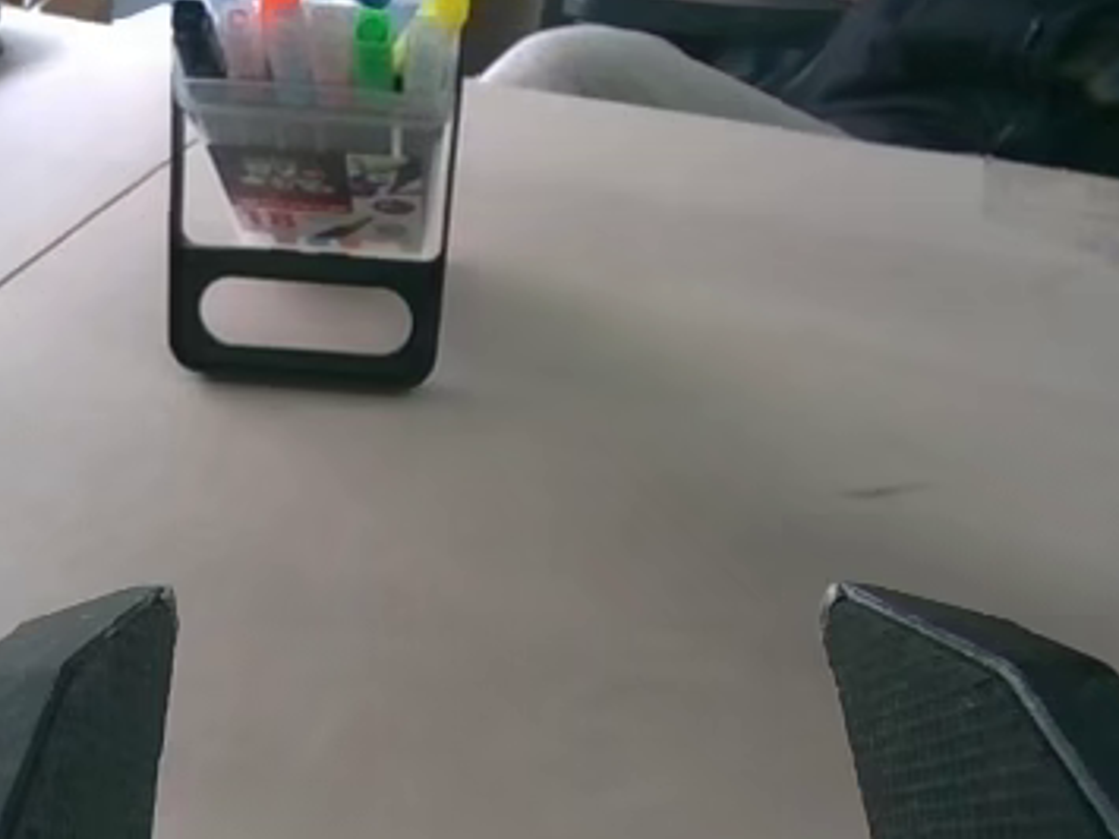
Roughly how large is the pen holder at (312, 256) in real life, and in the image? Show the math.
Real span ≈ 8.2 cm
Opposite edges: (310, 382), (315, 82)
Apparent span = √((315 - 310)² + (382 - 82)²) = 300 px
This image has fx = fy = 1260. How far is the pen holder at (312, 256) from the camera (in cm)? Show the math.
Depth = focal length · real span / apparent span = 1260 · 8.2 / 300 = 34.4 cm
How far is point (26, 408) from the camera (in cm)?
33.6
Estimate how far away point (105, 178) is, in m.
0.470
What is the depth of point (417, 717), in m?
0.246
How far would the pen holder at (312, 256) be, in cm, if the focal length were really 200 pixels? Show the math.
Depth = focal length · real span / apparent span = 200 · 8.2 / 300 = 5.5 cm
